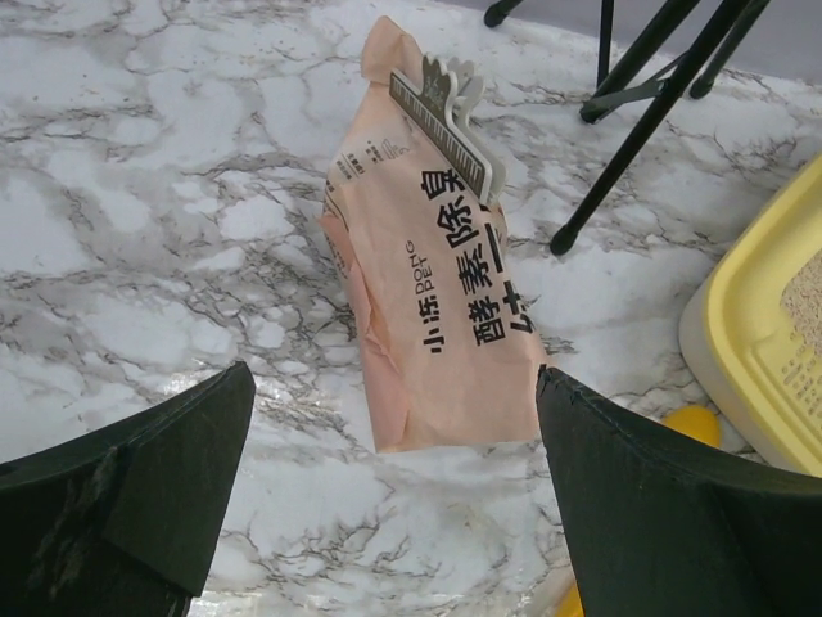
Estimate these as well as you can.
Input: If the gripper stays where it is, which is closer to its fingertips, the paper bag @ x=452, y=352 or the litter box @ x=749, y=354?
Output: paper bag
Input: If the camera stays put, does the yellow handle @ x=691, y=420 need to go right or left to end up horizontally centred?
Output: left
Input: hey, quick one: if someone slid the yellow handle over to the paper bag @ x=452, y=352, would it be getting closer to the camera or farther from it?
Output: closer
